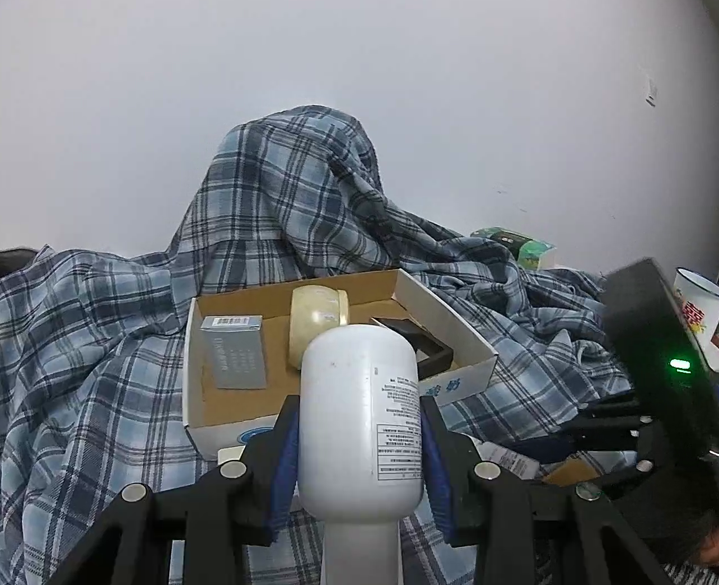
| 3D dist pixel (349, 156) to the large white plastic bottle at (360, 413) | 31.9 centimeters |
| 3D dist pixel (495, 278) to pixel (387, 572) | 38.5 centimeters |
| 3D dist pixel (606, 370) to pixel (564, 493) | 29.6 centimeters |
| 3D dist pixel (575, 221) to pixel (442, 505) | 90.2 centimeters |
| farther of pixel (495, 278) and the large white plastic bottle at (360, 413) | pixel (495, 278) |
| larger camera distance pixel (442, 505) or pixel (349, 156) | pixel (349, 156) |
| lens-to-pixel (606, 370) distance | 27.8 centimeters |
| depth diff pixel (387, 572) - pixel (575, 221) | -67.7 centimeters |
